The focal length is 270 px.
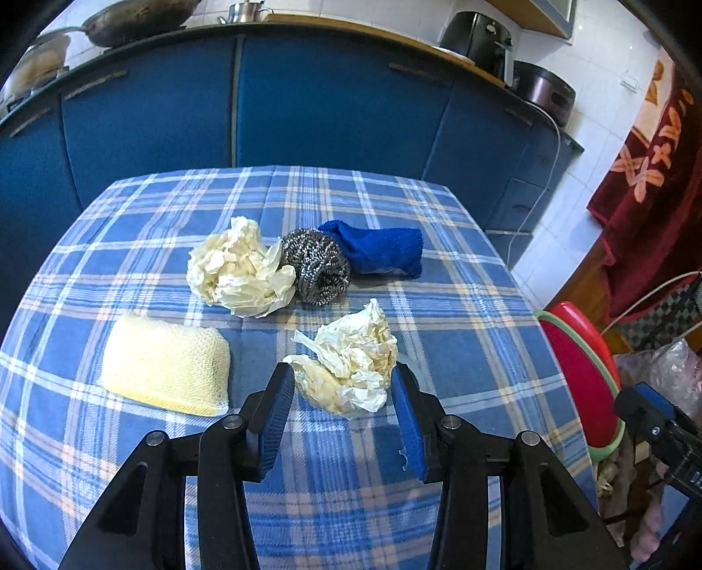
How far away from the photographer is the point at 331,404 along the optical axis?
0.12 metres

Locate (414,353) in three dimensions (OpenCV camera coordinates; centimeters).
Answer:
(4.9, 3.7, 18.3)

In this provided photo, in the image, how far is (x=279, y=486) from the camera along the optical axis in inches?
4.42

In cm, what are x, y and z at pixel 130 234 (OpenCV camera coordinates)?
(-22.5, -6.8, 21.2)

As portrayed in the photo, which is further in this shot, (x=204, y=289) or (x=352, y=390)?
(x=204, y=289)

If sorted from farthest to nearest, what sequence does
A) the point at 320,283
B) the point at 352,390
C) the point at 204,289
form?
the point at 320,283
the point at 204,289
the point at 352,390

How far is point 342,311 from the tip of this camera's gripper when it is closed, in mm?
71

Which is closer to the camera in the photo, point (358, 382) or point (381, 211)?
point (358, 382)

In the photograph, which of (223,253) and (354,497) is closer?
(354,497)

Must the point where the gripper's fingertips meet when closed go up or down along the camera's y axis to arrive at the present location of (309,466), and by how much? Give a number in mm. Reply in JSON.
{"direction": "down", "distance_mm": 53}

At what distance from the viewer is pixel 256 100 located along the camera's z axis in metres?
0.38

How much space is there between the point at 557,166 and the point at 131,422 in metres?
1.34

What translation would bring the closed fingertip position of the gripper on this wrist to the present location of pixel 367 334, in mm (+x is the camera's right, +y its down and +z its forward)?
(11, -18, 2)

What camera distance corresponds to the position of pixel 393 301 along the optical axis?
0.693 feet

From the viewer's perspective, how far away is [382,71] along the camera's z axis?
1.313ft

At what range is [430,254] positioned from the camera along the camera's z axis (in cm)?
26.2

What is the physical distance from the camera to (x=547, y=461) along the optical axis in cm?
5.1

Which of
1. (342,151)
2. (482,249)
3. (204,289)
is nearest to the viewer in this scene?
(204,289)

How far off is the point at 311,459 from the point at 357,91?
0.59 metres

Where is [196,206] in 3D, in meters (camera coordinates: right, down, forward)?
(-0.166, -0.105, 0.257)

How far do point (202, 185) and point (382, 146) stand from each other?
16.76 inches

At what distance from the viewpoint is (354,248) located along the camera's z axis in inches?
7.59

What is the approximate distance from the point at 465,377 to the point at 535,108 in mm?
972

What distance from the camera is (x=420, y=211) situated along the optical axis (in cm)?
31.8

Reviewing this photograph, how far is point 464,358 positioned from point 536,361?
0.08m

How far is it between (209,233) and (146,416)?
0.17 metres

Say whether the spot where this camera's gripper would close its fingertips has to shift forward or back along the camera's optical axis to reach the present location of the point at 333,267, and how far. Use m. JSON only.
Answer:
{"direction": "forward", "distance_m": 0.044}
